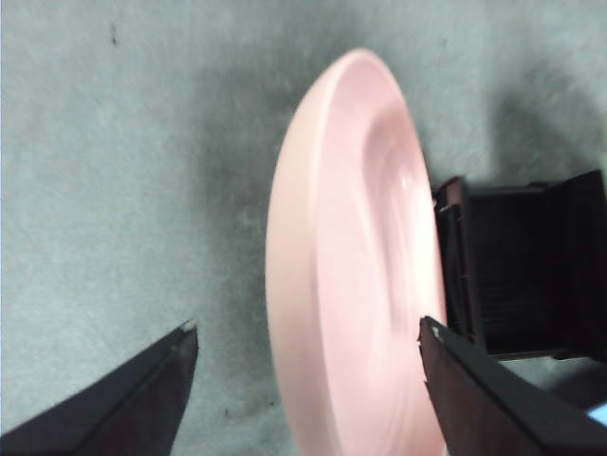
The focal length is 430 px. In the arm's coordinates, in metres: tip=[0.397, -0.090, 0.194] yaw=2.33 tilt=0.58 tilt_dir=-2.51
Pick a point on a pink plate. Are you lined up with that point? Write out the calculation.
Pink plate: pixel (353, 258)
Going straight down, the gripper lands at: (314, 332)
Gap right in the image ≈ 0.029 m
Gap up in the image ≈ 0.035 m
Image right, in the arm's axes = (cos(yaw), sin(yaw)) = (cos(2.33), sin(2.33)) = (-0.688, 0.725)
Image up, in the arm's axes = (-sin(yaw), cos(yaw)) = (-0.725, -0.688)
Move = gap right × image right + gap up × image up = 0.029 × (-0.688, 0.725) + 0.035 × (-0.725, -0.688) = (-0.045, -0.003) m
Goal = tip + move = (0.397, -0.090) + (-0.045, -0.003) = (0.352, -0.093) m
Length of the move = √((-0.045)² + (-0.003)²) = 0.045 m
Lined up (within 0.02 m)? 0.045 ≥ 0.02, so no
